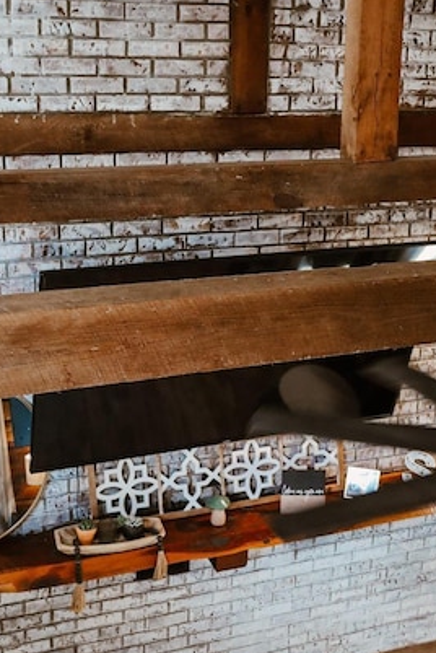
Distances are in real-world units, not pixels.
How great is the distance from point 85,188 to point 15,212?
23 centimetres

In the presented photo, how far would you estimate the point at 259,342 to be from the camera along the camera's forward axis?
227 cm

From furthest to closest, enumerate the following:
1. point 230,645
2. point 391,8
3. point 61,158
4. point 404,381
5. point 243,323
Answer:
point 230,645 → point 61,158 → point 391,8 → point 404,381 → point 243,323

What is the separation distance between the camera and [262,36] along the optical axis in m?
4.77

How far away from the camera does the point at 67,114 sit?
453 centimetres

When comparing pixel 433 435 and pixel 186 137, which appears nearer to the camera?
pixel 433 435

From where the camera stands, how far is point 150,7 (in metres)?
4.61

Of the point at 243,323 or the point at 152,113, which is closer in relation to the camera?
the point at 243,323

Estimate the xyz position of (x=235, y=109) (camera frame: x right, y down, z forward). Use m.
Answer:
(0.08, -0.95, 4.84)

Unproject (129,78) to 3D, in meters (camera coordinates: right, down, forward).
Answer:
(-0.37, -1.04, 4.66)

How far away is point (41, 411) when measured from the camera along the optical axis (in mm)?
4636

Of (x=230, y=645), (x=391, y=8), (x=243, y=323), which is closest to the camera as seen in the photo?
(x=243, y=323)

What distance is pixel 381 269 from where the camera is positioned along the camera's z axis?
235 cm

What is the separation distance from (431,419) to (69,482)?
184cm

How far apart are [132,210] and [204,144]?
1324 mm

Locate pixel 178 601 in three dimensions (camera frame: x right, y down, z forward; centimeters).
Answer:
(-20, 139, 552)

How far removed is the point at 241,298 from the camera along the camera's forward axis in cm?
222

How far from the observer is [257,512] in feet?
17.9

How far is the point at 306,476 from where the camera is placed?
547 centimetres

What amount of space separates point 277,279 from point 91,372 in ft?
1.45

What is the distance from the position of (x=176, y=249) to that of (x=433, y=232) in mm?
1352

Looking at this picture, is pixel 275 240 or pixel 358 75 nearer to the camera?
pixel 358 75

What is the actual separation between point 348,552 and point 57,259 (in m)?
2.27
